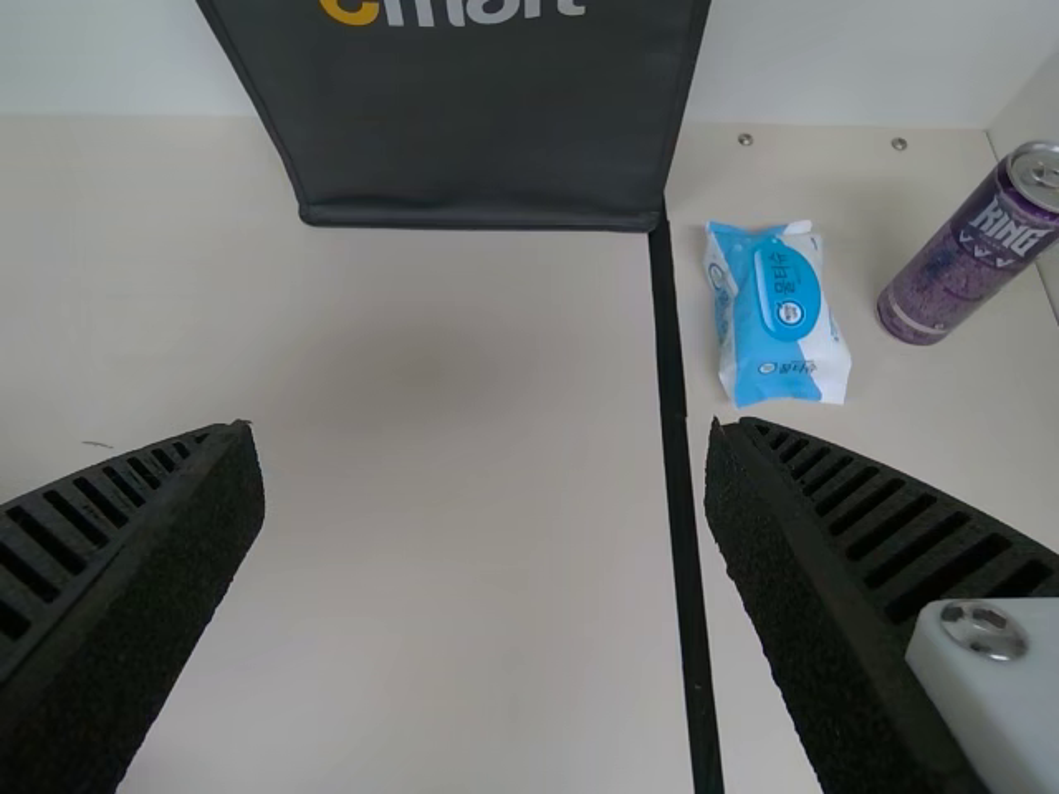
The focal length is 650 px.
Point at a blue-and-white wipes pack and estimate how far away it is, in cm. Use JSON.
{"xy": [785, 348], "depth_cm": 44.1}
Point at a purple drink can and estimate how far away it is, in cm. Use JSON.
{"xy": [1005, 224], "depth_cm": 38.0}
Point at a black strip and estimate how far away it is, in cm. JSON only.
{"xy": [704, 736], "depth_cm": 38.4}
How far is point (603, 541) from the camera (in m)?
0.431
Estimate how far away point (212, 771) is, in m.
0.372
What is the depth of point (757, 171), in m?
0.569
